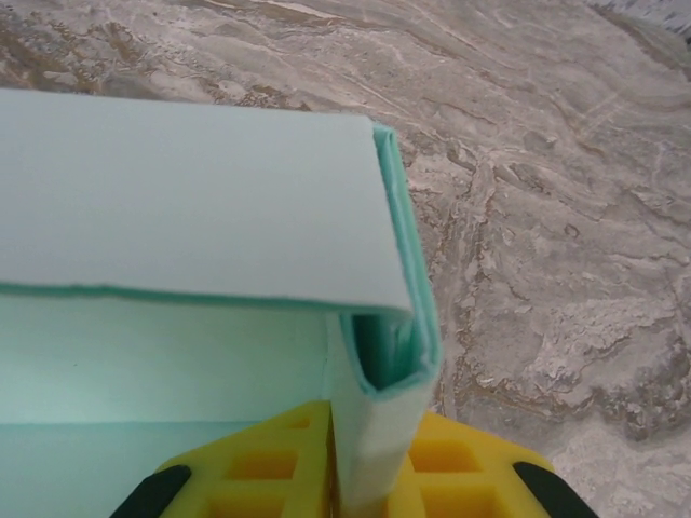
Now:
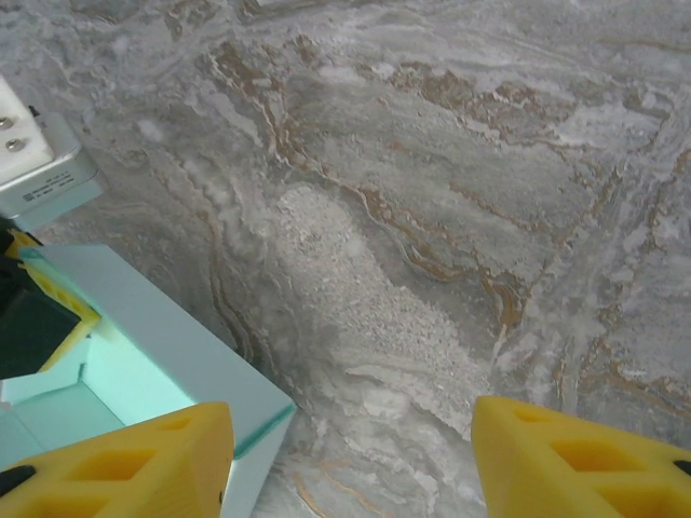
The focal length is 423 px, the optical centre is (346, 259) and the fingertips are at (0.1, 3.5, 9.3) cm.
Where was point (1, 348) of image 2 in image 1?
out of view
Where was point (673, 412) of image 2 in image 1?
[512, 405]
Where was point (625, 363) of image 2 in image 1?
[480, 374]
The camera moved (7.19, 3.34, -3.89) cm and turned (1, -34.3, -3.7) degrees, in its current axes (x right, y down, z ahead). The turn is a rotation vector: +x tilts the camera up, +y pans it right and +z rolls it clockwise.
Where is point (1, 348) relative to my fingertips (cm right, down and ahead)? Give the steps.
In image 1: out of view, so can't triangulate
Estimated depth ≈ 19.0 cm
Right of the camera ≈ -15.7 cm
Down from the camera ≈ 4.0 cm
From the fingertips = (right, down, depth) - fingertips = (-15.7, 4.0, 19.0) - (0.1, 3.5, 9.3) = (-15.8, 0.5, 9.7) cm
Is that point where the fingertips would close? no
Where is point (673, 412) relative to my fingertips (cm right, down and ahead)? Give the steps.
In image 1: (512, 405)
Lens distortion: small
Corrected for the turn = (512, 405) rotated by (-1, 34.3, 3.7) degrees = (949, 539)
Disparity in x = 949 - 673 = 276 px
Pixels from centre = 949 - 346 = 603 px
Depth = (focal length * move right - pixels from centre * move ahead) / disparity = (423 * 7.19 - 603 * (-3.89)) / 276 = (3041.37 - (-2345.67)) / 276 = 5387.04 / 276 = 19.5 cm
Right of the camera ≈ 15.2 cm
Down from the camera ≈ 7.2 cm
From the fingertips = (right, down, depth) - fingertips = (15.2, 7.2, 19.5) - (0.1, 3.5, 9.3) = (15.1, 3.7, 10.2) cm
Is that point where the fingertips would close? no
